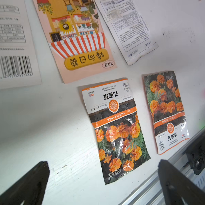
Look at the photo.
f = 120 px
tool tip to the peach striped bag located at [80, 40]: 20.1 centimetres
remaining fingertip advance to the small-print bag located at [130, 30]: 23.6 centimetres
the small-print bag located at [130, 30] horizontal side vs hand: right
